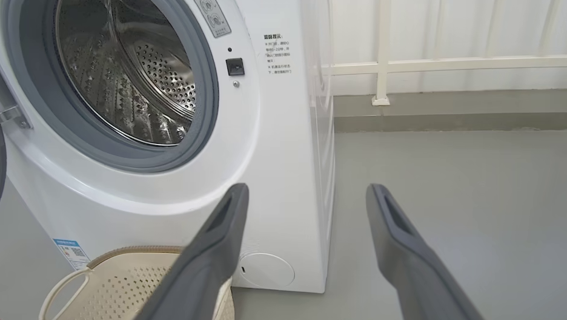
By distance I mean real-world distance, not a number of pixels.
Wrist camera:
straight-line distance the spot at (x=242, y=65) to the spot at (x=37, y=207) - 51 centimeters
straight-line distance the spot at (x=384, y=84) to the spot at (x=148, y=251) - 94 centimeters
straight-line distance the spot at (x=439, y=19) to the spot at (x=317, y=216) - 90 centimeters
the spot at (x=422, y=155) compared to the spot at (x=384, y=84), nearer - The spot at (x=422, y=155)
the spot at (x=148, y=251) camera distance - 57 centimeters
